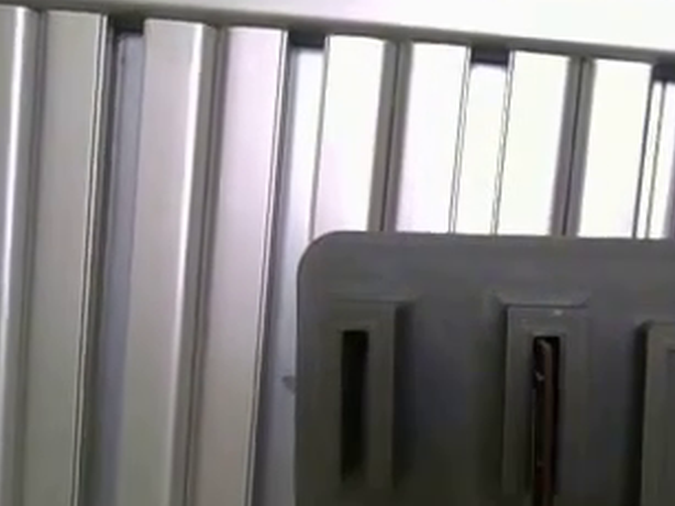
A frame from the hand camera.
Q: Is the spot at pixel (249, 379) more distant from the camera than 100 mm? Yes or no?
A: Yes
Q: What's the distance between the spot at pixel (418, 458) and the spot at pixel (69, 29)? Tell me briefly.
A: Around 120 mm.
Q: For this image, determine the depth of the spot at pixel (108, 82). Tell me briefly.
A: It's roughly 206 mm from the lens.
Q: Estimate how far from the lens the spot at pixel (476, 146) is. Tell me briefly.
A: Close to 191 mm.
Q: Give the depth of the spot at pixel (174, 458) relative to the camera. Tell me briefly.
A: Around 199 mm.
